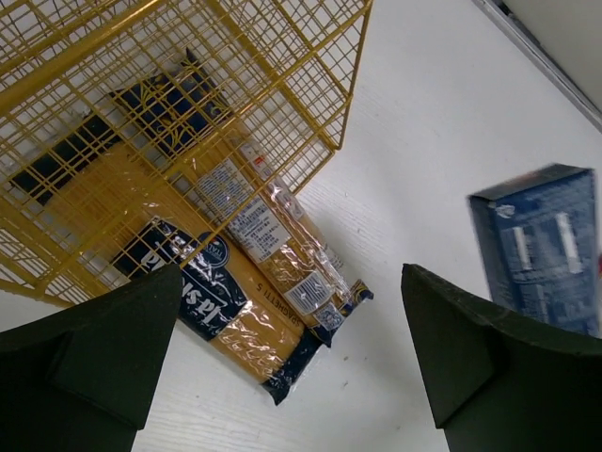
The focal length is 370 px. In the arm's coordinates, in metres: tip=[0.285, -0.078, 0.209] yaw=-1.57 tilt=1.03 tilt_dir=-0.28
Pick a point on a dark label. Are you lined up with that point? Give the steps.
Dark label: at (213, 298)
Going straight down, the gripper lands at: (211, 266)
Offset right in the picture ≈ 0.002 m
Offset up in the picture ≈ -0.027 m
Picture right, in the arm's axes = (cos(yaw), sin(yaw)) = (cos(-1.57), sin(-1.57)) = (0.001, -1.000)
Picture up, in the arm's axes = (-sin(yaw), cos(yaw)) = (1.000, 0.001)
Move = offset right × picture right + offset up × picture up = 0.002 × (0.001, -1.000) + (-0.027) × (1.000, 0.001) = (-0.027, -0.002) m
New position = tip + move = (0.285, -0.078) + (-0.027, -0.002) = (0.258, -0.080) m
Distance to move = √((-0.027)² + (-0.002)²) = 0.027 m
Lined up (within 0.02 m)? 0.027 ≥ 0.02, so no
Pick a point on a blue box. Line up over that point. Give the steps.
Blue box: at (533, 220)
Going straight down, the gripper lands at: (211, 266)
Offset right in the picture ≈ 0.185 m
Offset up in the picture ≈ 0.029 m
Picture right, in the arm's axes = (cos(yaw), sin(yaw)) = (cos(-1.57), sin(-1.57)) = (0.001, -1.000)
Picture up, in the arm's axes = (-sin(yaw), cos(yaw)) = (1.000, 0.001)
Move = offset right × picture right + offset up × picture up = 0.185 × (0.001, -1.000) + 0.029 × (1.000, 0.001) = (0.029, -0.185) m
New position = tip + move = (0.285, -0.078) + (0.029, -0.185) = (0.314, -0.263) m
Distance to move = √(0.029² + (-0.185)²) = 0.187 m
Lined up already (within 0.02 m)? 0.187 ≥ 0.02, so no
